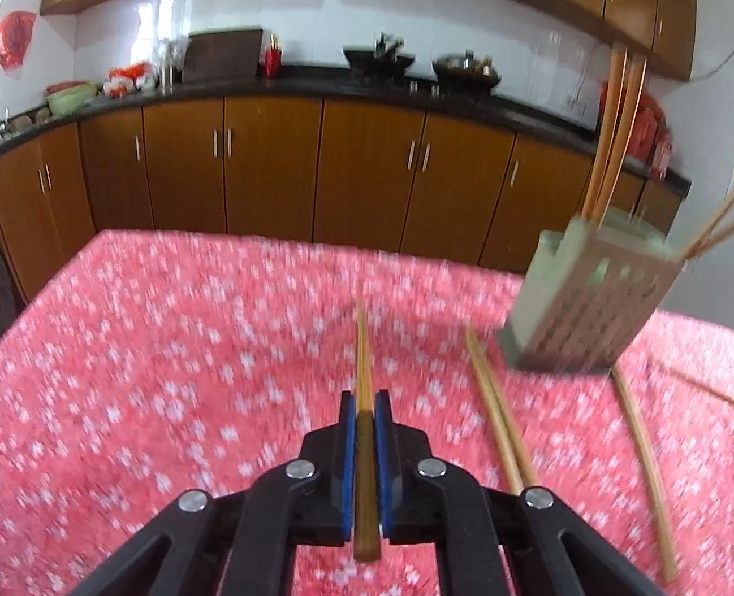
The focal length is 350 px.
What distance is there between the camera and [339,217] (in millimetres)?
1398

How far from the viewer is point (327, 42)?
1381 millimetres

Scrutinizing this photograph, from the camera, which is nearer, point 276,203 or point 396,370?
point 396,370

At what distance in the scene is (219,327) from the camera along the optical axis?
0.883 feet

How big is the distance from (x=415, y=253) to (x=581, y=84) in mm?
1488

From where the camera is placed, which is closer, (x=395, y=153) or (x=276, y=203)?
(x=395, y=153)

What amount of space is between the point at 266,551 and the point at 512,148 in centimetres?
146.9

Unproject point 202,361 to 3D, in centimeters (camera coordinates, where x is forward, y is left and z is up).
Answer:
(23.8, 12.4, -4.7)

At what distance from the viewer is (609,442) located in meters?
0.22

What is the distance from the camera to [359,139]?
1.21 metres

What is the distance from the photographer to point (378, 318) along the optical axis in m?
0.31

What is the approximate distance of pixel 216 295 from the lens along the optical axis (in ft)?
0.98

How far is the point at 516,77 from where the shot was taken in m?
1.48

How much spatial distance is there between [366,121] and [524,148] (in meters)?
0.64

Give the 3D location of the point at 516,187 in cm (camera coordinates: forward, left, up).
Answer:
(132.2, -62.9, 47.1)

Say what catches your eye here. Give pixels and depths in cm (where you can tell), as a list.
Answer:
- bamboo chopstick (363, 354)
- red floral tablecloth (140, 399): 19.9 cm
- perforated utensil holder (586, 309): 23.5 cm

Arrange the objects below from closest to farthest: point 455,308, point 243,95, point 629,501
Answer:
point 629,501 < point 455,308 < point 243,95

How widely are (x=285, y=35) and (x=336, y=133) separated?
78.6 cm
